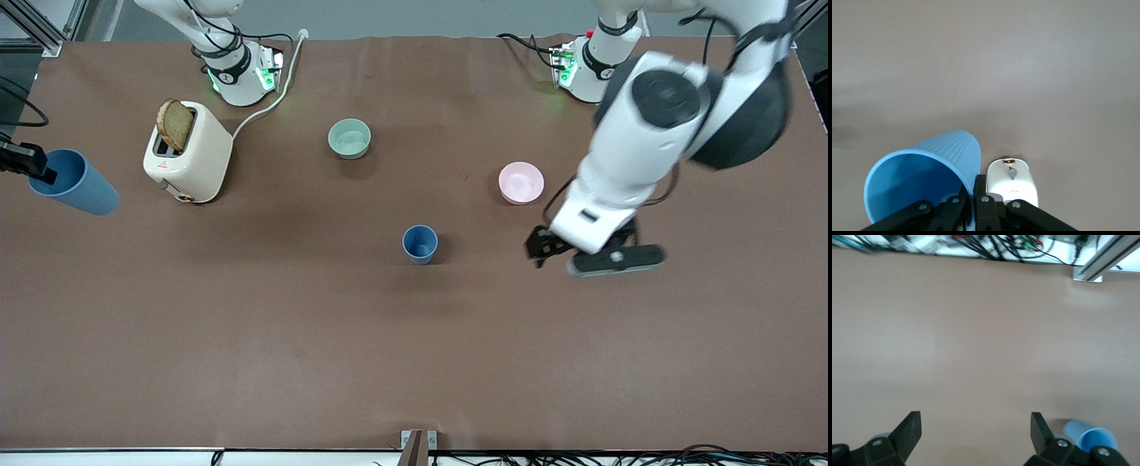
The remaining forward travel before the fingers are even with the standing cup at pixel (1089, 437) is 10.7 inches.
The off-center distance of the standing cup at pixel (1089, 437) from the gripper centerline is 10.1 inches right.
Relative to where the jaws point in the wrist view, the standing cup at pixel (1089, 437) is 6.6 inches down.
